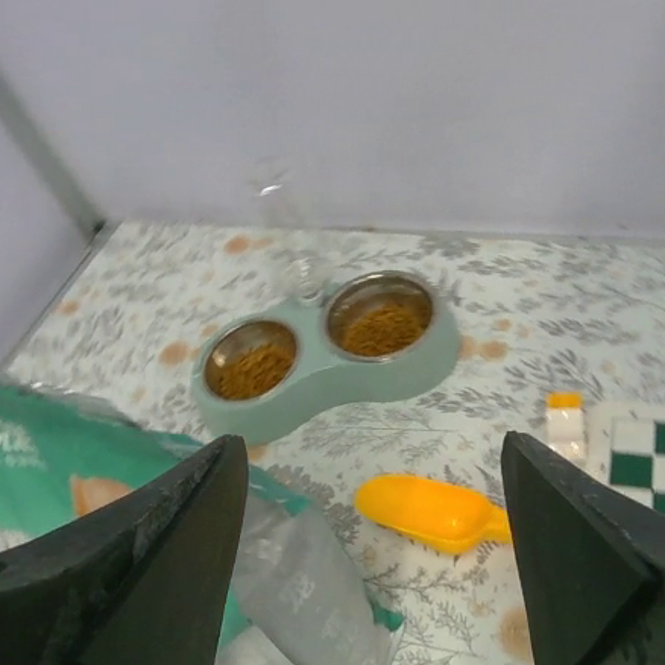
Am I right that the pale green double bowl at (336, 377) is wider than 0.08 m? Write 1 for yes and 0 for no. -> 1
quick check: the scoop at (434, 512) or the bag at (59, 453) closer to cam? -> bag
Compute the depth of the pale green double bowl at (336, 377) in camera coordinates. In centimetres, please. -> 69.5
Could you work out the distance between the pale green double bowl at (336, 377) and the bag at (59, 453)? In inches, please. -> 14.7
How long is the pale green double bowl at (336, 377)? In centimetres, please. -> 29.3
